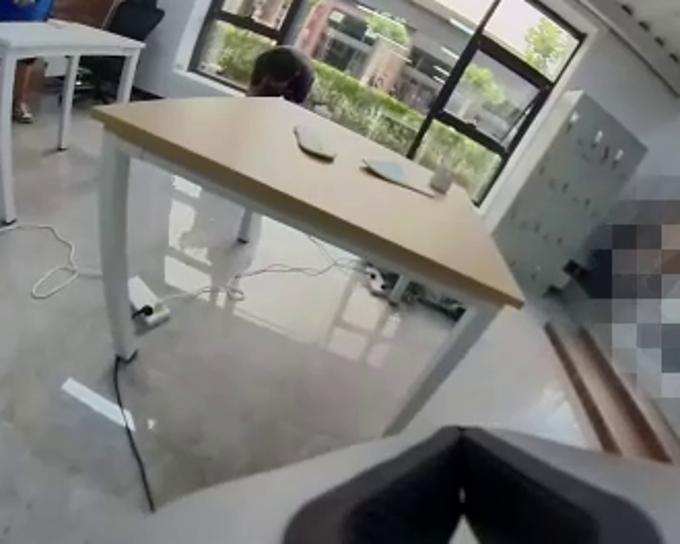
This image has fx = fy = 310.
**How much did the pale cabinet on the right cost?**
Can't tell from the photo.

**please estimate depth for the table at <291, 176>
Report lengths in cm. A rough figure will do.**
65 centimeters.

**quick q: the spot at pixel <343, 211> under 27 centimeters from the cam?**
No.

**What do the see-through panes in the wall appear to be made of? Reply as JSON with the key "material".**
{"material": "glass"}

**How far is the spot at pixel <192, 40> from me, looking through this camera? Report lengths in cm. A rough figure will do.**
282 centimeters.

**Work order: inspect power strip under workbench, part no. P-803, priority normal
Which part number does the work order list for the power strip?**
P-803

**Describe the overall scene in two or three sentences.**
The tilted view shows a bright indoor room with a light wood-topped table on white legs, with a few small items on top. Cables and power strips lie on the shiny floor, and large dark-framed windows look out on greenery. Part of another table is at the left, a pale cabinet stands at the right, and dark gripper jaws fill the bottom edge.

